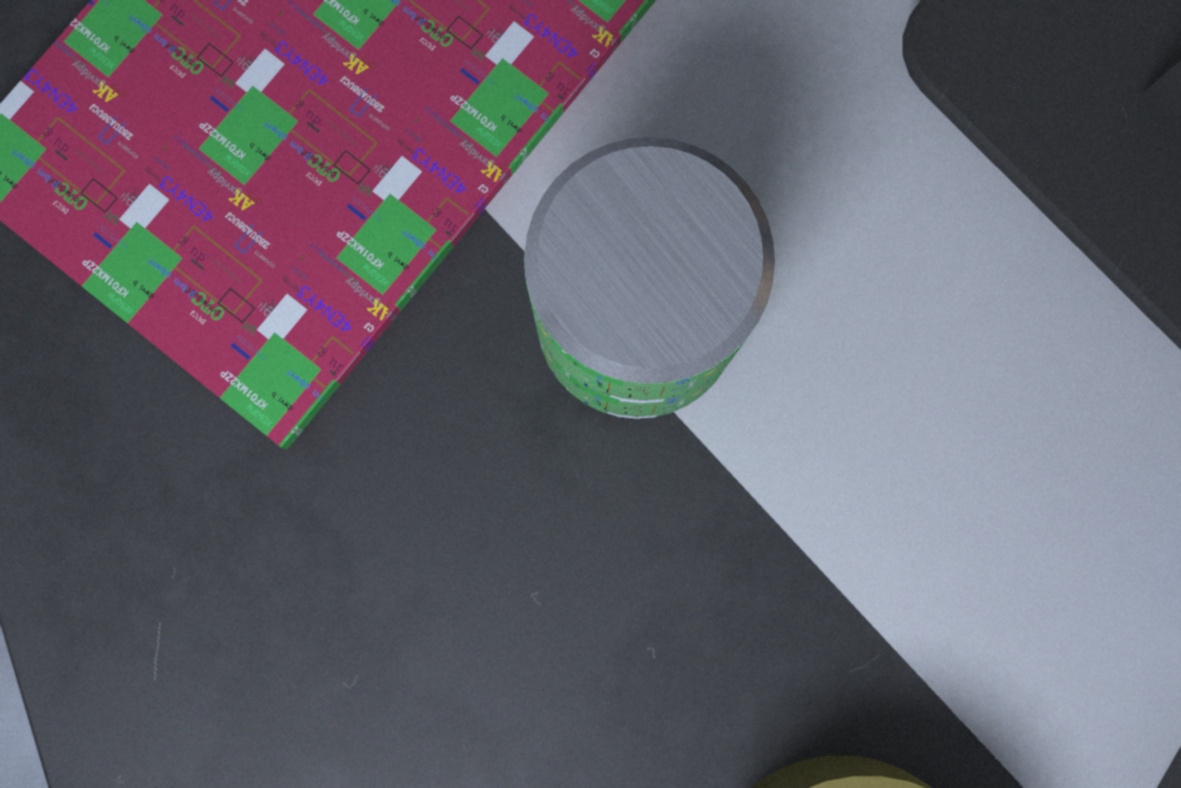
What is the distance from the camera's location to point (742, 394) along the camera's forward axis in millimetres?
511

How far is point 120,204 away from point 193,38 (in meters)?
0.07

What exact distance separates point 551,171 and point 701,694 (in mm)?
201

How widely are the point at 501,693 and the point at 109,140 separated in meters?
0.25

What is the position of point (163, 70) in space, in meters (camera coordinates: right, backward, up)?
(-0.158, -0.514, 0.120)

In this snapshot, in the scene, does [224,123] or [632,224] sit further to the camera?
[224,123]

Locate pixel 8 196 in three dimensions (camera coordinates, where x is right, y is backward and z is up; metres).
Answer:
(-0.213, -0.508, 0.073)

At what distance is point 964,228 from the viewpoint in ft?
1.70

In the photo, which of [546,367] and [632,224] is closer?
[632,224]

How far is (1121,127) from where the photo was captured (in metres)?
0.51

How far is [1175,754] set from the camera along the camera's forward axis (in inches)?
19.49

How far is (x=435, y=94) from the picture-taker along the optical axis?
0.51 m

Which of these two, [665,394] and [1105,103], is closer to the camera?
[665,394]

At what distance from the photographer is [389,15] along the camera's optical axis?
0.52 m

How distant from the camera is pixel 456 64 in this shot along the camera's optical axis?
0.51 m

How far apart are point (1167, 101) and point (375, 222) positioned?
11.47 inches

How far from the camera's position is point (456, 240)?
51.4 centimetres

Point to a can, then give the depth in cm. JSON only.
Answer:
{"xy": [646, 274], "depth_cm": 40.4}
